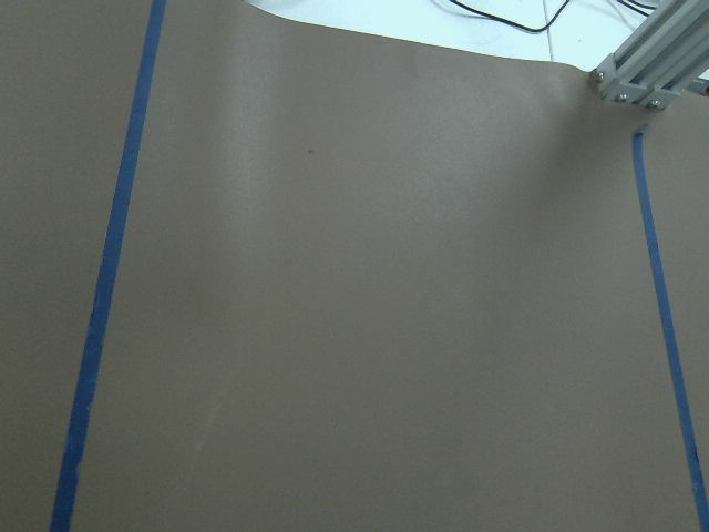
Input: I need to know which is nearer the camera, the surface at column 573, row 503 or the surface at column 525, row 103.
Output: The surface at column 573, row 503.
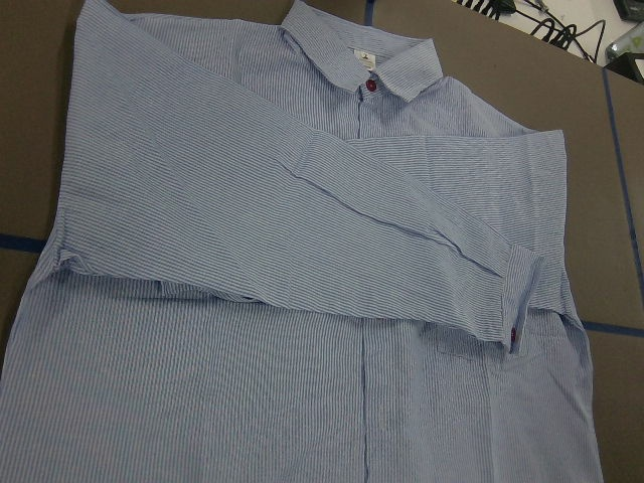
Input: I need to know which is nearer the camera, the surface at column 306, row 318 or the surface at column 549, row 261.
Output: The surface at column 306, row 318.
